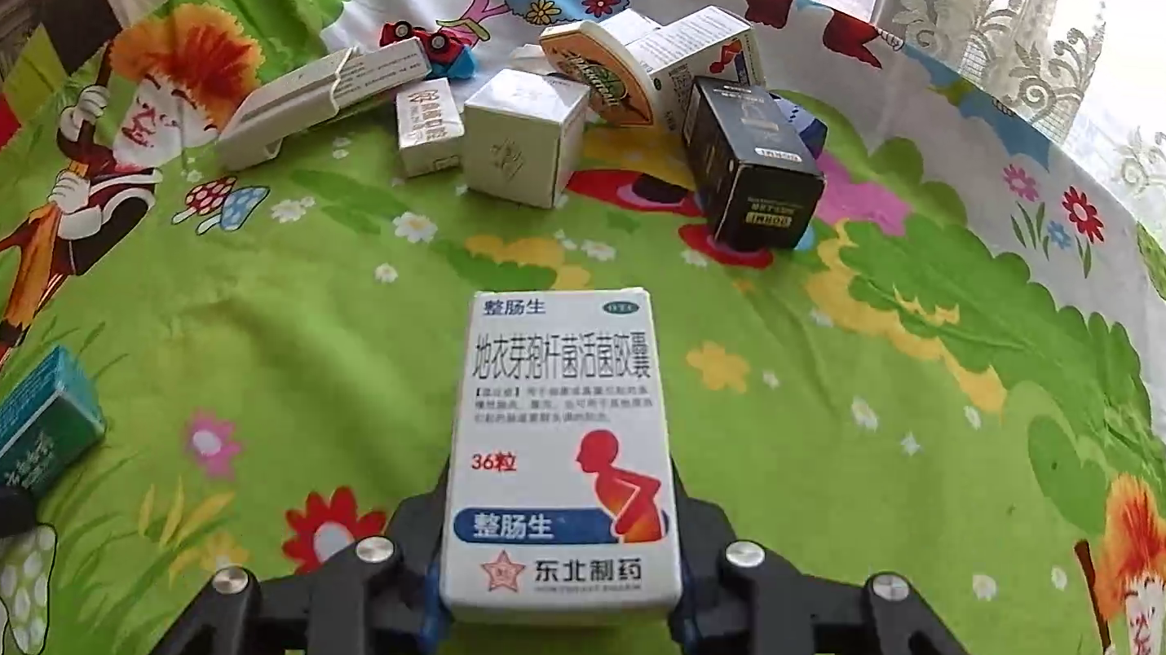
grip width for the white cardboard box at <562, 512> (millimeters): 39
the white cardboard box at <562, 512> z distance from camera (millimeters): 81
